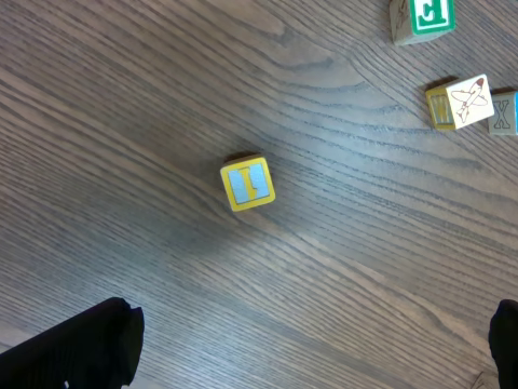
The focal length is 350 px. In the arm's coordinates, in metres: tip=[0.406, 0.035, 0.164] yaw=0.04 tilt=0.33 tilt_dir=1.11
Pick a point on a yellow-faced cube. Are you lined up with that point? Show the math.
Yellow-faced cube: at (245, 176)
Where the gripper would land: (265, 203)
Offset right in the image ≈ -0.014 m
Offset up in the image ≈ 0.023 m
Image right, in the arm's axes = (cos(yaw), sin(yaw)) = (cos(0.04), sin(0.04)) = (0.999, 0.040)
Image up, in the arm's axes = (-sin(yaw), cos(yaw)) = (-0.040, 0.999)
Move = offset right · image right + offset up · image up = -0.014 · (0.999, 0.040) + 0.023 · (-0.040, 0.999) = (-0.015, 0.022) m
Goal = tip + move = (0.406, 0.035) + (-0.015, 0.022) = (0.391, 0.057) m
Distance to move = √((-0.015)² + 0.022²) = 0.027 m
Lined up (within 0.02 m)? 0.027 ≥ 0.02, so no
